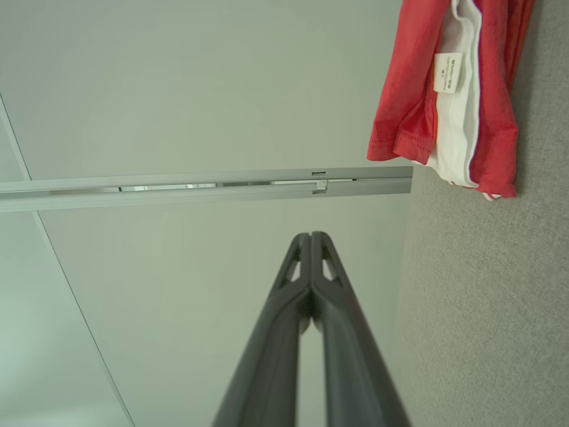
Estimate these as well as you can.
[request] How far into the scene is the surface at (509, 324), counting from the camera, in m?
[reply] The camera is 0.186 m from the surface at (509, 324).
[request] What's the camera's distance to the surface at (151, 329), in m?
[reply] Around 0.812 m.
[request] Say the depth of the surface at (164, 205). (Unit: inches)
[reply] It's roughly 26.3 in from the lens.
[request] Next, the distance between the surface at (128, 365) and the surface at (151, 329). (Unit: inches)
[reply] About 6.3 in apart.
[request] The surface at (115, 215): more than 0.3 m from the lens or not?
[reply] Yes.
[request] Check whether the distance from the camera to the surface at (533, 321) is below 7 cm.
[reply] No.
